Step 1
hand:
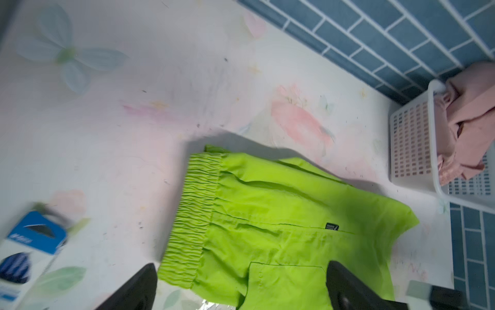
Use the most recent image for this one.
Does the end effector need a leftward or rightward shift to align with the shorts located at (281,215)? right
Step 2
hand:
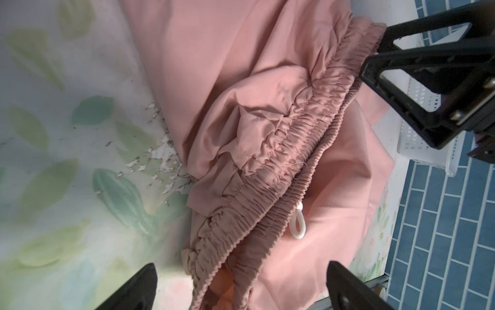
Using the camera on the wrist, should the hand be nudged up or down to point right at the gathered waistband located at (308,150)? up
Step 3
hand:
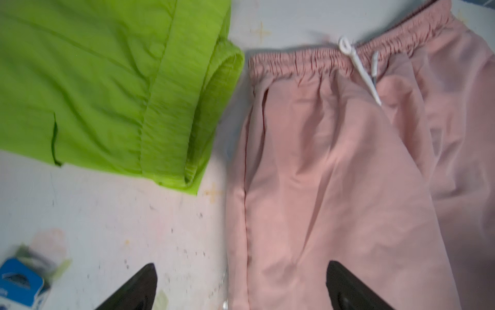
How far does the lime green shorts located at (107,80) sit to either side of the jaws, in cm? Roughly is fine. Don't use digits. thirteen centimetres to the left
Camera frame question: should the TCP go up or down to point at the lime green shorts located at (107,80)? up
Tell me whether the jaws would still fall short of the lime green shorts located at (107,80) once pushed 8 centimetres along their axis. yep
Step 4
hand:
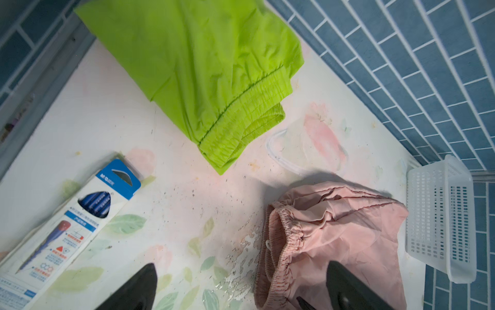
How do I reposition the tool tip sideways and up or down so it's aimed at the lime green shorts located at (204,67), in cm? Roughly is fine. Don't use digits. five centimetres to the left, ten centimetres up
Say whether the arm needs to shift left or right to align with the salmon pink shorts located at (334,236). right
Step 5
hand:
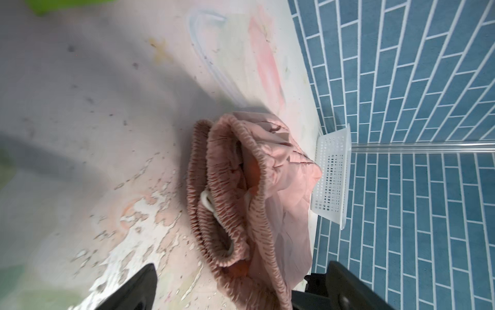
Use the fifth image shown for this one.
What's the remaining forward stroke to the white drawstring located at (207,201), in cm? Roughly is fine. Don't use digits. six centimetres
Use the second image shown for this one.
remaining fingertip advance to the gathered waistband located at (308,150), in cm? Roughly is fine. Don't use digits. seven centimetres
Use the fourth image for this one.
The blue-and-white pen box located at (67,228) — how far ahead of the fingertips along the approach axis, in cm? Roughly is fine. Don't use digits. nine centimetres
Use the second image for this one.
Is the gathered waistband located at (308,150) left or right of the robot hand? right
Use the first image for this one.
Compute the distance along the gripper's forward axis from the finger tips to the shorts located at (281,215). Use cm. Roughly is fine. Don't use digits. seventeen centimetres
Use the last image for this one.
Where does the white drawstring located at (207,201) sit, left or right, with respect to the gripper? left
